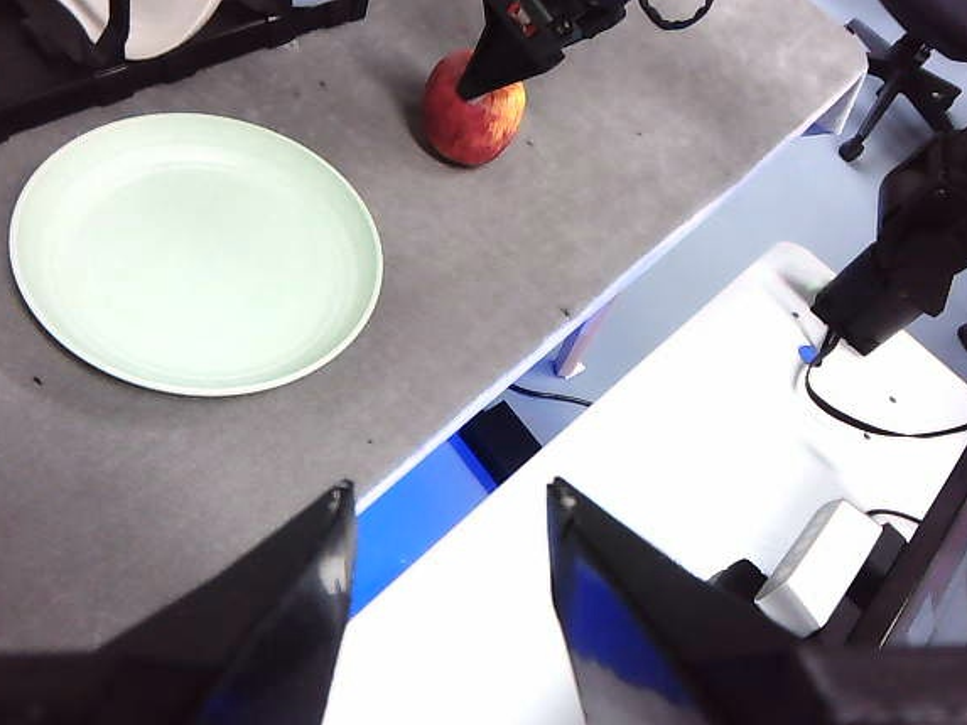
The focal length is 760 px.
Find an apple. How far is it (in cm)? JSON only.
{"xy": [469, 130], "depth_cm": 53.0}
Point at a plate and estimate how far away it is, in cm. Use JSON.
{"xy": [193, 252], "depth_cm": 45.0}
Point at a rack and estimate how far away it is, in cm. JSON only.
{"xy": [9, 71], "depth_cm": 47.9}
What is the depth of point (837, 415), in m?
0.539
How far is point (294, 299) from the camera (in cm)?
45.4
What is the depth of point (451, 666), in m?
0.379
